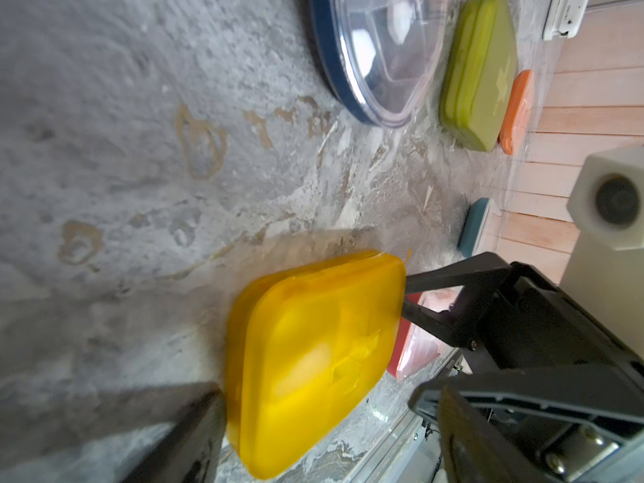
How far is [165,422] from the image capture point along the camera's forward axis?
3.27 inches

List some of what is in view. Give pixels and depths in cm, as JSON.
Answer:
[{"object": "blue-grey pillbox", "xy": [476, 226], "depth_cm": 28.8}, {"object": "yellow pillbox", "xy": [316, 354], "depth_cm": 9.8}]

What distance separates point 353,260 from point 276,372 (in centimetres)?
5.7

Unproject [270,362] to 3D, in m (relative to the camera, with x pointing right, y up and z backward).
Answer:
(-0.015, -0.035, -0.082)

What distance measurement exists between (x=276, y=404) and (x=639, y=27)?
0.934 meters

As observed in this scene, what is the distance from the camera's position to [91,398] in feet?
0.218

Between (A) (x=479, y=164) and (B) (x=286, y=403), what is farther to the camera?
(A) (x=479, y=164)

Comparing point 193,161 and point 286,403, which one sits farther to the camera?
point 286,403

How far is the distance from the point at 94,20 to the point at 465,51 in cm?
17.9

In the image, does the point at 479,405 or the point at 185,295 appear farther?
the point at 479,405

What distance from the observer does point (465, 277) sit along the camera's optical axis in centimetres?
16.2

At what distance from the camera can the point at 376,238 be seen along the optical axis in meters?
0.154

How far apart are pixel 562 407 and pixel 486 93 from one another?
0.163 metres

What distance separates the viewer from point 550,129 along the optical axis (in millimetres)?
634

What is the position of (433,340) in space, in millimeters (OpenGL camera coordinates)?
(91, -76, -217)

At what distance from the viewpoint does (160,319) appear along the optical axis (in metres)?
0.074

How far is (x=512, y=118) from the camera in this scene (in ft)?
0.945

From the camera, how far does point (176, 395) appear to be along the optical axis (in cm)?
8.4
